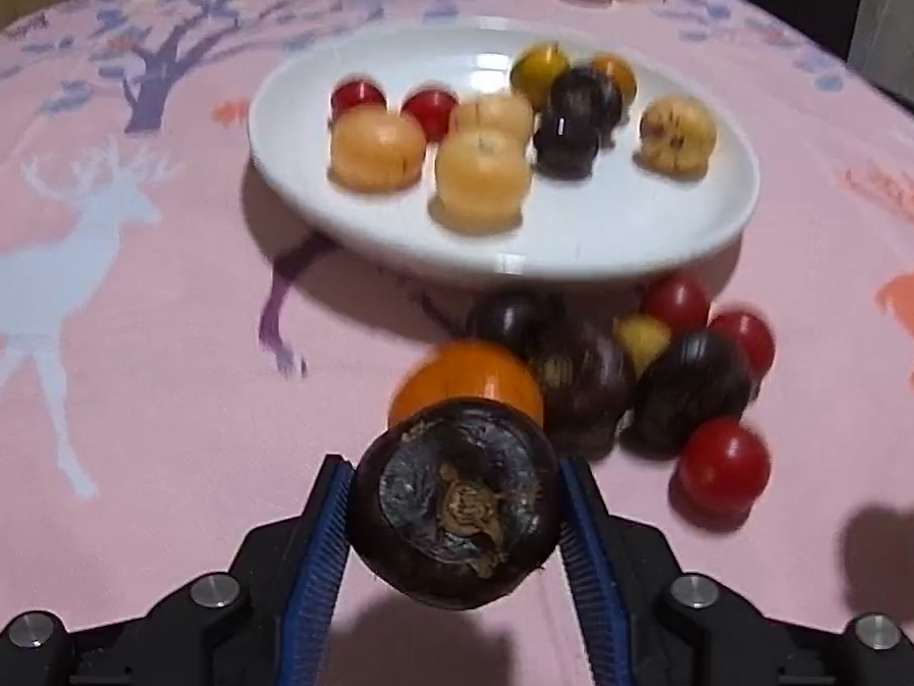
Would a stick that only spans the distance from the camera to the dark fruit located at x=452, y=505 be long enough to touch the tomato located at x=724, y=468 from the camera? Answer: No
If I flick the tomato located at x=724, y=468 sideways toward whichever left-or-right border of the image is closest, does it go right or left? Answer: Right
To close the gap between the tomato located at x=724, y=468 and the dark fruit located at x=452, y=505 by moving only the tomato located at x=724, y=468, which way should the arm slide it in the image, right or left? Answer: Left
